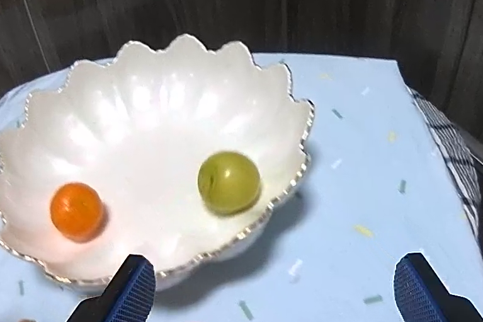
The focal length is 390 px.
relative to the white scalloped bowl at (118, 111), is the green fruit at (229, 182) down or up in the photo Down
What horizontal direction, left or right, takes the green fruit at (229, 182) to the white scalloped bowl at (118, 111) in this picture? Left
Estimate the width of the green fruit at (229, 182): is it above 10 cm? Answer yes or no. No
